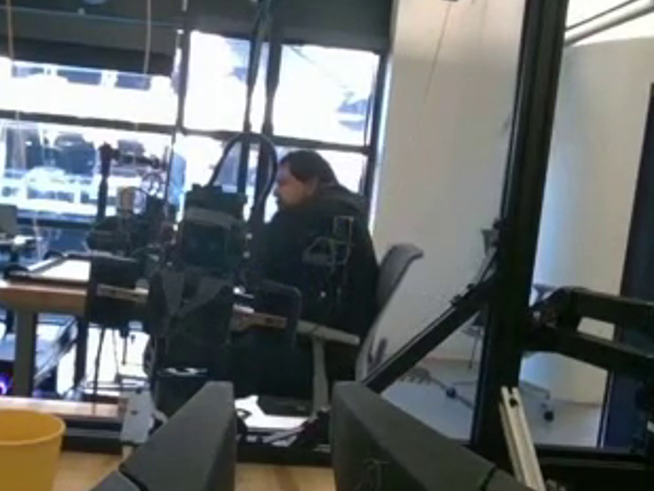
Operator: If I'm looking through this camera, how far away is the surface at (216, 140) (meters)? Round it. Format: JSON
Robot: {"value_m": 4.5}
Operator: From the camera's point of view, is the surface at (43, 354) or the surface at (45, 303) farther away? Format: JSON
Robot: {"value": "surface at (43, 354)"}
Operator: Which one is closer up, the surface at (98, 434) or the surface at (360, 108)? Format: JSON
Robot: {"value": "surface at (98, 434)"}
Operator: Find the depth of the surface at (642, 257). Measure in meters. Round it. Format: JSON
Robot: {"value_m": 3.1}
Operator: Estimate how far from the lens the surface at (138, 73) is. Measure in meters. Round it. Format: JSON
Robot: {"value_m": 4.4}
